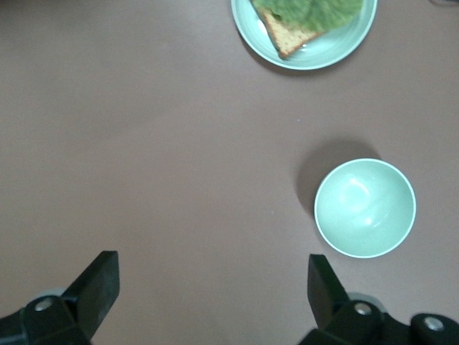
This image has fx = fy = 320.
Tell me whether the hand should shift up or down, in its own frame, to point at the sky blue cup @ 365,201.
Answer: To aim directly at the sky blue cup @ 365,201, the end effector must shift, in its own frame, down.
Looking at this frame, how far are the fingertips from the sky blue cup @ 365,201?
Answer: About 370 mm from the sky blue cup @ 365,201.
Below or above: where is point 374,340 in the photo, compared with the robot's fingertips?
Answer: Point 374,340 appears below the robot's fingertips in the photo.
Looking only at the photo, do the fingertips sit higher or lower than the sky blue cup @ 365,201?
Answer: The fingertips are lower in the photo.
